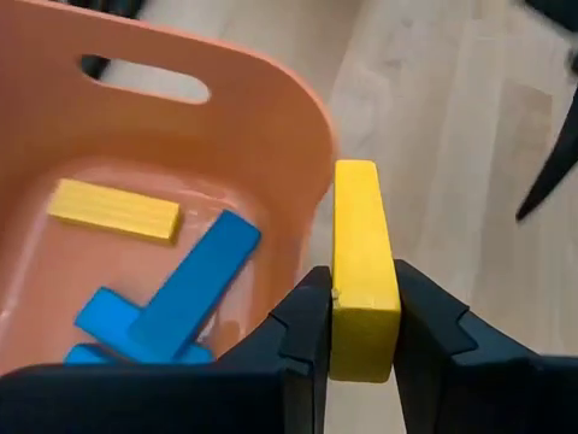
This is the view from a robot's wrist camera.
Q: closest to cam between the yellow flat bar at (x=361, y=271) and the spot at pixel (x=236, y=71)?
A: yellow flat bar at (x=361, y=271)
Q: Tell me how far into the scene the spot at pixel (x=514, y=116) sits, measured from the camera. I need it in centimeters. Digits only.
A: 31.8
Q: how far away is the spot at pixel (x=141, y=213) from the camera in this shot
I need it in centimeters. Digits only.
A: 24.3
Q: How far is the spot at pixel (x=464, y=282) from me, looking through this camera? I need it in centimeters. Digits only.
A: 26.9
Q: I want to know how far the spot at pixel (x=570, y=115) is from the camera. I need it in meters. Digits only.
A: 0.154
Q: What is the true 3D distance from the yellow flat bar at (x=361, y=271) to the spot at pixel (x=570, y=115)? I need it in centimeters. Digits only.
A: 13.1
